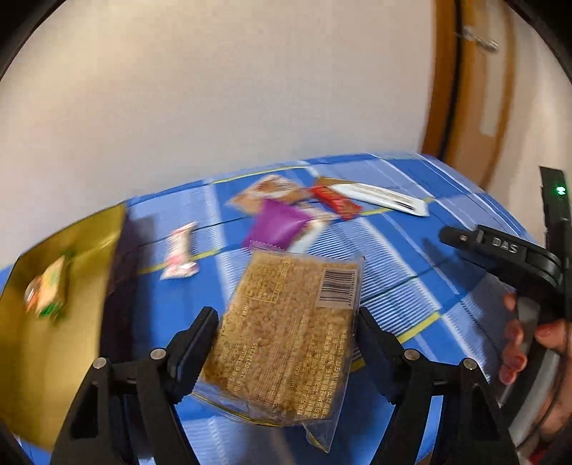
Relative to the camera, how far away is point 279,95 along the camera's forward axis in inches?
12.96

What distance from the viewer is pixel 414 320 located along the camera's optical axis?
0.161 meters

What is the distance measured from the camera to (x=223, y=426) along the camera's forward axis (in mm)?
107

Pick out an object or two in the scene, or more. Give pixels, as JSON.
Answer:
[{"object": "gold box", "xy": [54, 315]}, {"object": "clear-wrapped tan rice cake", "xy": [286, 340]}]

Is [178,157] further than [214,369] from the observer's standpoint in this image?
Yes

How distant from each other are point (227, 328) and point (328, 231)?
173 millimetres

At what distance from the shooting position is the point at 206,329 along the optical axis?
0.094m

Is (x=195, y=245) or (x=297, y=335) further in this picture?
(x=195, y=245)

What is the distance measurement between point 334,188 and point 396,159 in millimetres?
246

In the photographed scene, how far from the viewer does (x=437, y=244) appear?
22.9 cm

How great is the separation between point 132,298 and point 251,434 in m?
0.163

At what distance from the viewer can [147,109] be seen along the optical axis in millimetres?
255

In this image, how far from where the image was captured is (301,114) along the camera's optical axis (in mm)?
369

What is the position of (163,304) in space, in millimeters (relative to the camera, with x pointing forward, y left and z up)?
(176, 111, -50)

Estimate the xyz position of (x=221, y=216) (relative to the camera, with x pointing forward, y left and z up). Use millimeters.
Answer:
(269, 80, 42)

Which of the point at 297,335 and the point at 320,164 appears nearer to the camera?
the point at 297,335

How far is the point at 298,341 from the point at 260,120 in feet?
1.252

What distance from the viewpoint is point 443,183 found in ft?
1.186
